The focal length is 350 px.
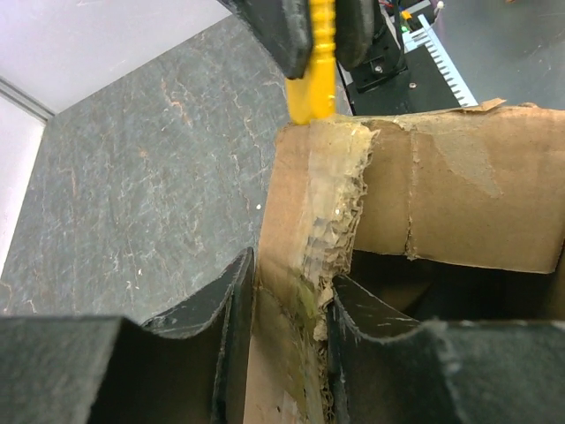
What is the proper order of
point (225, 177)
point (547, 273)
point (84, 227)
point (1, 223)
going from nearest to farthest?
point (547, 273) < point (225, 177) < point (84, 227) < point (1, 223)

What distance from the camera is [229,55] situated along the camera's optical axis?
636 mm

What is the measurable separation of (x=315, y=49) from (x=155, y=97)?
669mm

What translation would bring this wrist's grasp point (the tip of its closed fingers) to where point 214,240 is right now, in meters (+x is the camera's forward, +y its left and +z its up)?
(0.317, 0.096, -0.018)

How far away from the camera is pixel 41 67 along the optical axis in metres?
0.777

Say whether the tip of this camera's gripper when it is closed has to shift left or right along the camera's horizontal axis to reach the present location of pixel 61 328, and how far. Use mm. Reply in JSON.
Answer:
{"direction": "left", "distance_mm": 21}

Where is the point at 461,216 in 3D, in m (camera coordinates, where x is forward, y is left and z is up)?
(0.112, -0.057, -0.001)

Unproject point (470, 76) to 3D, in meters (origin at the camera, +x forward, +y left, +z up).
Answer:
(0.406, -0.216, 0.162)

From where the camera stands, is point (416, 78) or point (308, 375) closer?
point (308, 375)

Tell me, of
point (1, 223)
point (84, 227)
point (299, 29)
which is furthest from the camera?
point (1, 223)

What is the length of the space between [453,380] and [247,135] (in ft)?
1.697

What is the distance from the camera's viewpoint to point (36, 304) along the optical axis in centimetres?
57.0

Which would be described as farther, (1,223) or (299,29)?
(1,223)

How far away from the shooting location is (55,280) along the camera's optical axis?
1.888 feet

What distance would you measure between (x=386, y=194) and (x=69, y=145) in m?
0.827

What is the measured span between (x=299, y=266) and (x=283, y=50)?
62 millimetres

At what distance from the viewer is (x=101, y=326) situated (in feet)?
0.112

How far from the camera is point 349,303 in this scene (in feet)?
0.294

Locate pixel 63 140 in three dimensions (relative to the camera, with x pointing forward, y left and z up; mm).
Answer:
(773, 506, 163)

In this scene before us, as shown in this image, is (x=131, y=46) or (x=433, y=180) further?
(x=131, y=46)

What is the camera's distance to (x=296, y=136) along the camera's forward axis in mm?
115

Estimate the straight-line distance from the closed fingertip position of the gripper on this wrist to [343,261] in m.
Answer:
0.047

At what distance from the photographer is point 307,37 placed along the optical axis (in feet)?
0.295

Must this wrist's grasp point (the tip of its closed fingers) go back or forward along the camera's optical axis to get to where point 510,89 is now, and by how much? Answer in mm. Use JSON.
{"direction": "forward", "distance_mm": 228}

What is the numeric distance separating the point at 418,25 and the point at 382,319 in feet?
1.676

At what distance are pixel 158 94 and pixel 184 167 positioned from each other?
8.91 inches

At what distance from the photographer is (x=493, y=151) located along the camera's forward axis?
10.2 centimetres
